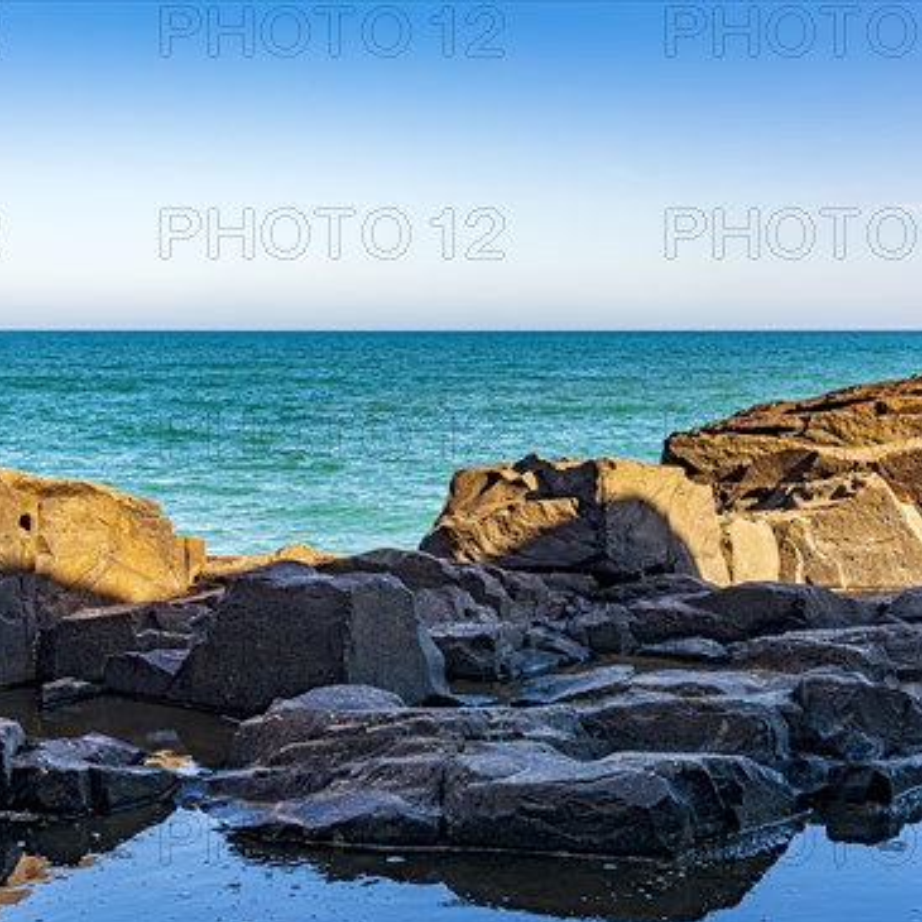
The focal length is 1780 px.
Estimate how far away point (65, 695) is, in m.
10.047
